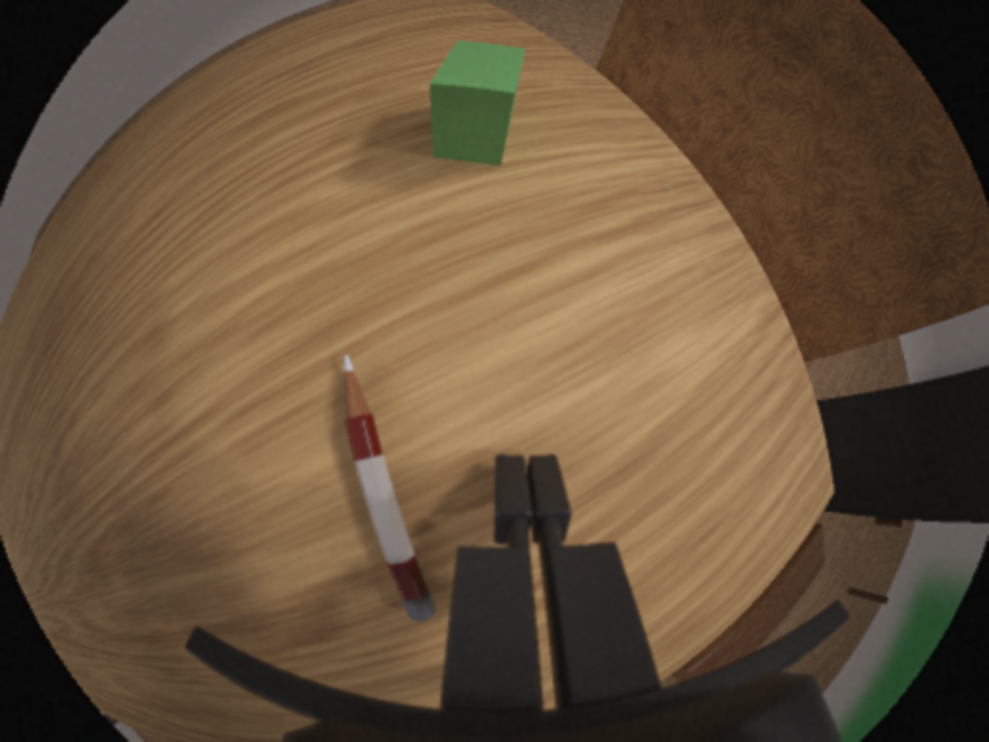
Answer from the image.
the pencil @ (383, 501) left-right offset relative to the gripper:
Left by 1.6 in
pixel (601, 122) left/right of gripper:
Right
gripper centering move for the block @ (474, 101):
Left by 0.7 in, up by 4.8 in
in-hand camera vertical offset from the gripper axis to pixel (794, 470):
Down by 1.0 in
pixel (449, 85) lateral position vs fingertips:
Left by 1.0 in
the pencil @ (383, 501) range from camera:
3.4 in
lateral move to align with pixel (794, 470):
Right by 5.8 in
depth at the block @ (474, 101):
3.4 in
